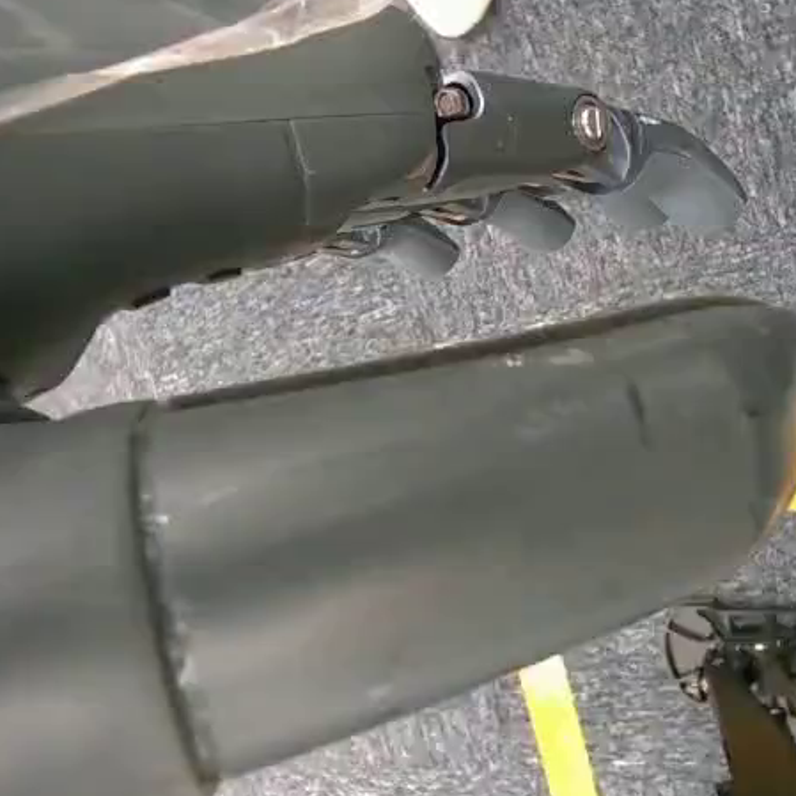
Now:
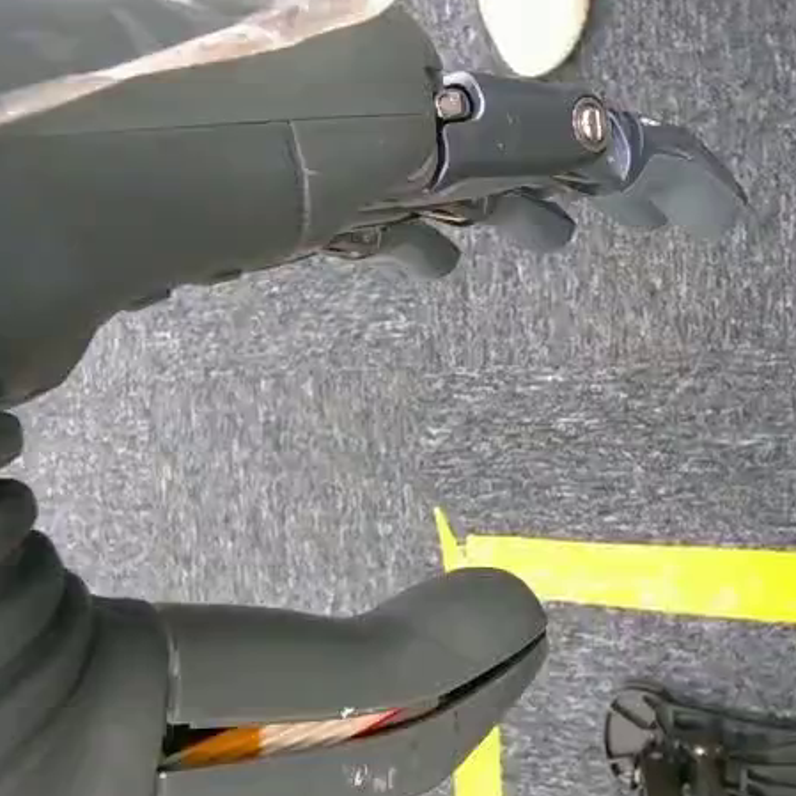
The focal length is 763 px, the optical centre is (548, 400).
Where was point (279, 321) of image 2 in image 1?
[275, 336]
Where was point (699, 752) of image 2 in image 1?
[759, 648]
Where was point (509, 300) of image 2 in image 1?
[486, 259]
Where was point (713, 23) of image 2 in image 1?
out of view
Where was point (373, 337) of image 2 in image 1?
[365, 328]
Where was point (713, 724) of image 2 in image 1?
[769, 621]
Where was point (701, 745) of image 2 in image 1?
[760, 642]
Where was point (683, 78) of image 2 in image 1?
[604, 0]
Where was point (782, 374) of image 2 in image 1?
[762, 264]
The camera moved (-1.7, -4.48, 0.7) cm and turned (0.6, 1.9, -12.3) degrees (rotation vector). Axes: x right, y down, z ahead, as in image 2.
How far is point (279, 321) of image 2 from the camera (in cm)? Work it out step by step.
Match in image 1: (275, 336)
Lens distortion: small
Corrected for the turn = (275, 336) rotated by (-0.6, -1.9, 12.3) degrees = (266, 283)
Disparity in y = 283 - 321 = -38 px
Pixels from centre = 283 - 400 = -117 px
Depth = (focal length * move down - pixels from centre * move ahead) / disparity = (763 * (-4.48) - (-117) * 0.7) / (-38) = (-3418.24 - (-81.9)) / (-38) = -3336.34 / (-38) = 87.8 cm
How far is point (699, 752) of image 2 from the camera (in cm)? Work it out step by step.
Match in image 1: (759, 648)
Lens distortion: small
Corrected for the turn = (759, 648) rotated by (-0.6, -1.9, 12.3) degrees = (675, 691)
Disparity in y = 691 - 752 = -61 px
Pixels from centre = 691 - 400 = 291 px
Depth = (focal length * move down - pixels from centre * move ahead) / disparity = (763 * (-4.48) - 291 * 0.7) / (-61) = (-3418.24 - 203.7) / (-61) = -3621.94 / (-61) = 59.4 cm
